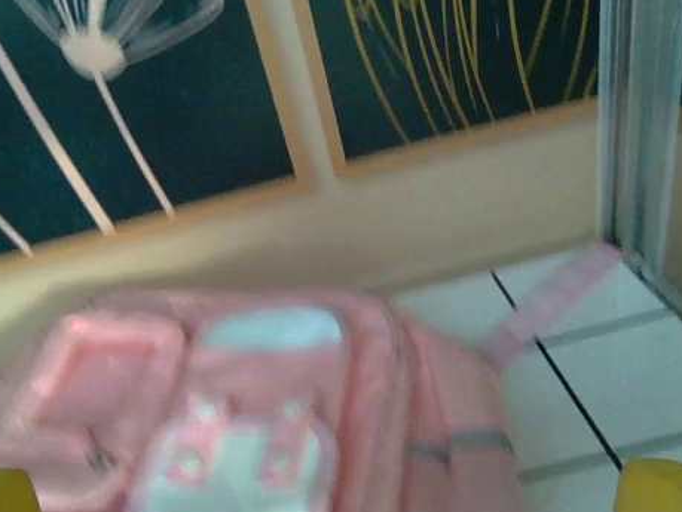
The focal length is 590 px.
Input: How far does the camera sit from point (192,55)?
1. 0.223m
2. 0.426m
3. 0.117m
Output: 2
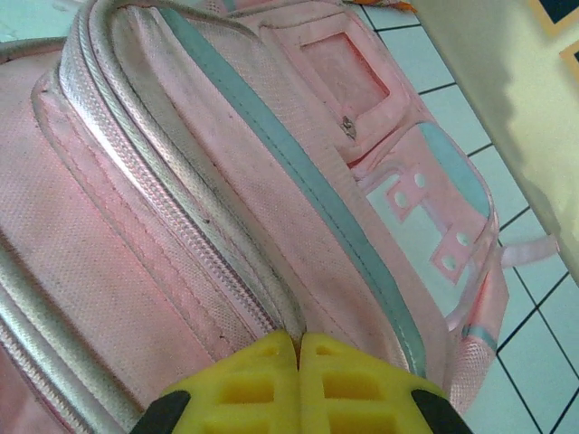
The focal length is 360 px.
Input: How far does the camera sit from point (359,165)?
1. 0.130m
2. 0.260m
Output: 2
